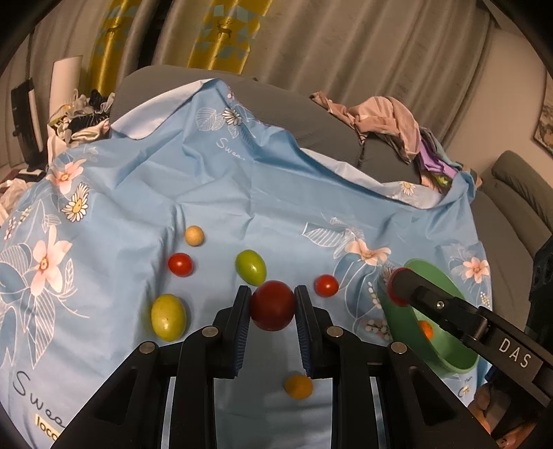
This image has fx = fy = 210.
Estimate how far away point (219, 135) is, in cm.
47.2
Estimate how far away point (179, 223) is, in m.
0.256
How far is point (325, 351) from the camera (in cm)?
7.2
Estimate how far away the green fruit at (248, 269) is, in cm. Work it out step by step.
Real span ~ 3.4 cm
Endpoints: (239, 276), (263, 260)
Span in pixels = sqrt((263 - 239)**2 + (276 - 260)**2) = 29 px
Distance = focal length * real span / span in pixels = 210 * 3.4 / 29 = 24.6 cm
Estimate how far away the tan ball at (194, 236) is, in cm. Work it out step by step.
Real span ~ 2.7 cm
Endpoints: (194, 225), (194, 246)
Span in pixels = 246 - 225 = 21 px
Distance = focal length * real span / span in pixels = 210 * 2.7 / 21 = 27.0 cm
